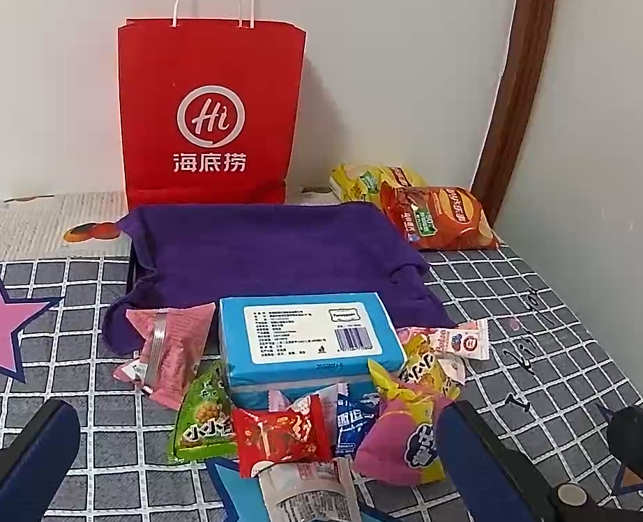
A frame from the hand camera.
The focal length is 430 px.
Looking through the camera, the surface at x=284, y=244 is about 56 cm away.
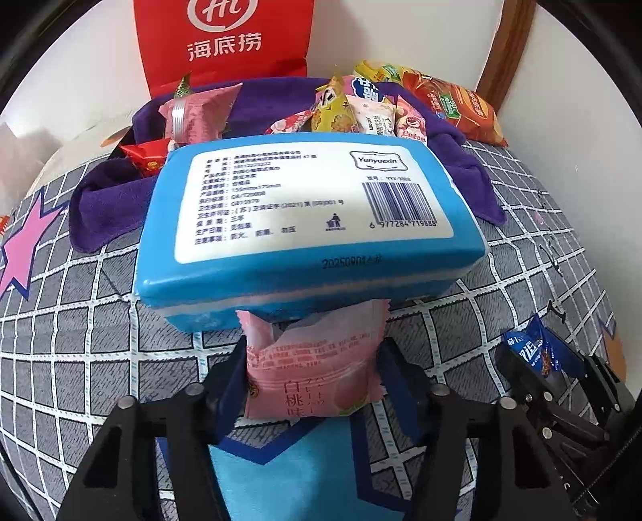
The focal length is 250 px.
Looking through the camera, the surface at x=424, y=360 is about 12 cm away.
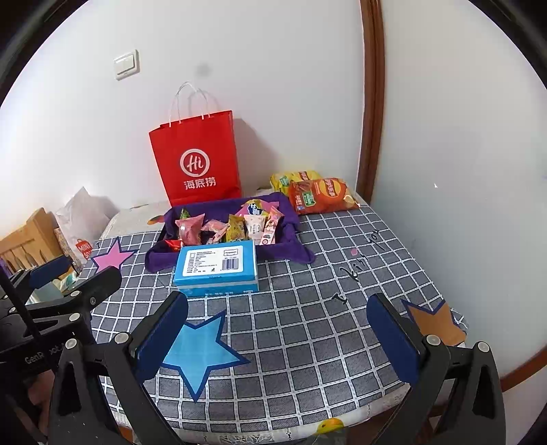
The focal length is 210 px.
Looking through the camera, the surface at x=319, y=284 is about 39 cm away.
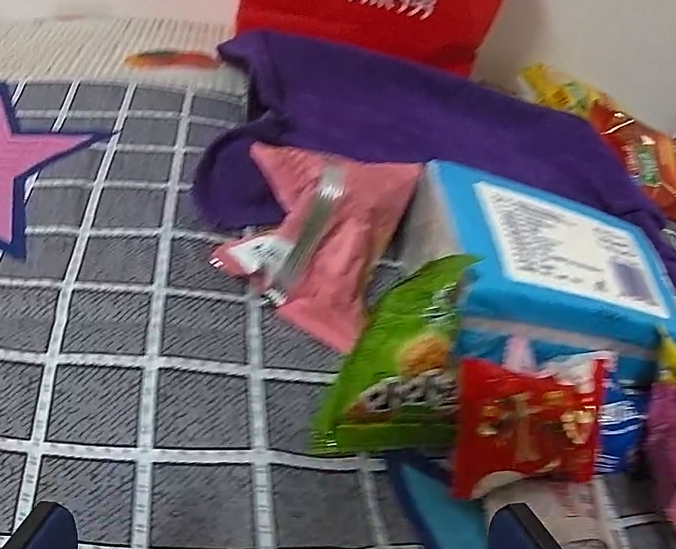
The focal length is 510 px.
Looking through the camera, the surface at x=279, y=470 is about 17 cm away.
